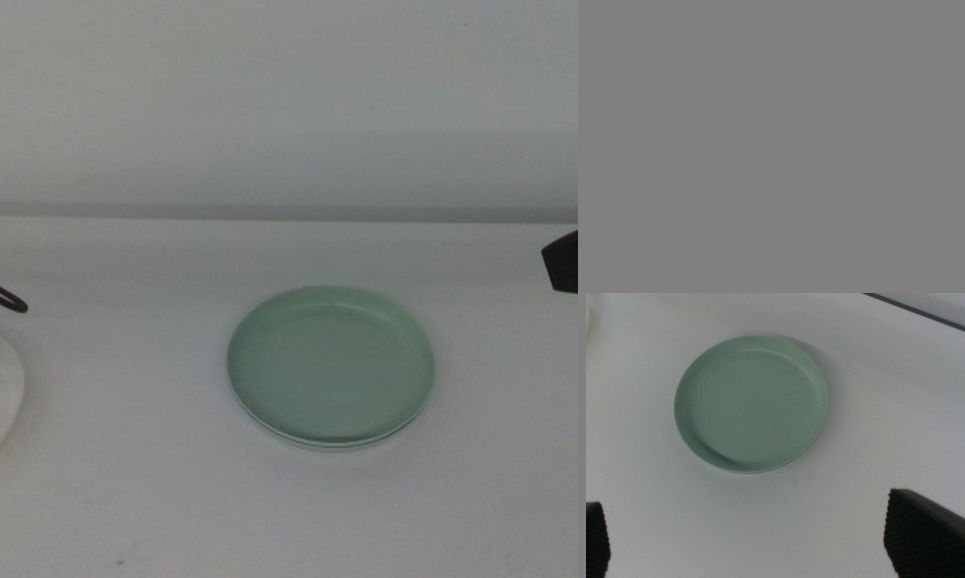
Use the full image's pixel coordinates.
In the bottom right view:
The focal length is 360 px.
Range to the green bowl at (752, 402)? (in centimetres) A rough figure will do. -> about 44 centimetres
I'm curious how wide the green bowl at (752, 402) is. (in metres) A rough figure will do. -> about 0.18 metres
